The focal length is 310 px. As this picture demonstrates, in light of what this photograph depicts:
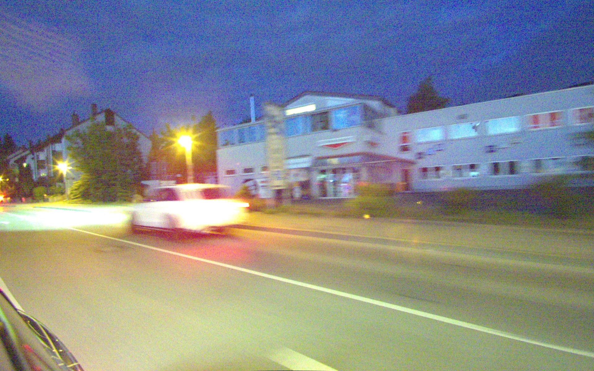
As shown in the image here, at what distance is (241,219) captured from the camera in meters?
8.02

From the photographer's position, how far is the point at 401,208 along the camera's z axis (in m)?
10.3

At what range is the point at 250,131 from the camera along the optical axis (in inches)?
1150

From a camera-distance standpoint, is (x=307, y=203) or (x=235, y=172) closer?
(x=307, y=203)

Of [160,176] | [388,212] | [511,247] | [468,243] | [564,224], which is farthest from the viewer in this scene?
[160,176]

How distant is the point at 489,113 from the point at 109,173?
31713 millimetres

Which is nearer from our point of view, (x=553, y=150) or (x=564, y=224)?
(x=564, y=224)

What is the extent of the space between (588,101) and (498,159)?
6.06 metres

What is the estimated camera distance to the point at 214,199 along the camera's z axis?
7800 mm

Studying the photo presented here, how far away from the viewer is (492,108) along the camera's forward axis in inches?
917

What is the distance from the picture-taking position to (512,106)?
22647 mm

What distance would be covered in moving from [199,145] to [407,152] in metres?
31.3

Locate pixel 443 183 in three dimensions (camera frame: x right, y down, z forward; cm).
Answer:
(1230, -5, 2517)

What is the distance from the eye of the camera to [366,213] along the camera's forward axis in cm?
1065

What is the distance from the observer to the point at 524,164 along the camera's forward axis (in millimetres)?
22300

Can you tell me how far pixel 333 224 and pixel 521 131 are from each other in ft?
66.4

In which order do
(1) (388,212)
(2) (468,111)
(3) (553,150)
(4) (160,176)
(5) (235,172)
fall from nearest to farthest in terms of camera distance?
1. (1) (388,212)
2. (3) (553,150)
3. (2) (468,111)
4. (5) (235,172)
5. (4) (160,176)

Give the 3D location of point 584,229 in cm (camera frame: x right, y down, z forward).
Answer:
(662, 100, 699)

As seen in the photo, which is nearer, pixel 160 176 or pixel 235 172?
pixel 235 172

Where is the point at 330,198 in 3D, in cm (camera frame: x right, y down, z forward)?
(305, 112, 2446)

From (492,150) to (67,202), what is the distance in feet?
134

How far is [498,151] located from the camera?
911 inches

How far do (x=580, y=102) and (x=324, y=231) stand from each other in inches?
896
